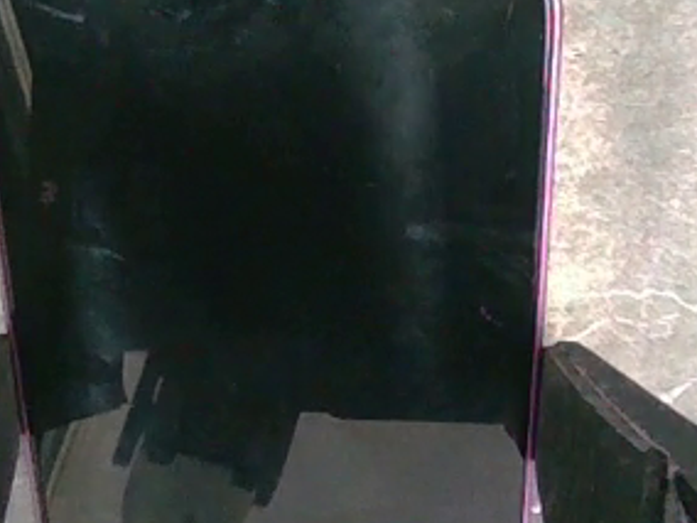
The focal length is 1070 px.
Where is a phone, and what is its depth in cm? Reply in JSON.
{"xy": [263, 79], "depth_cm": 12.6}
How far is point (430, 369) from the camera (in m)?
0.140
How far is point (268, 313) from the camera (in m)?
0.137
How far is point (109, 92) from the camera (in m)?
0.127
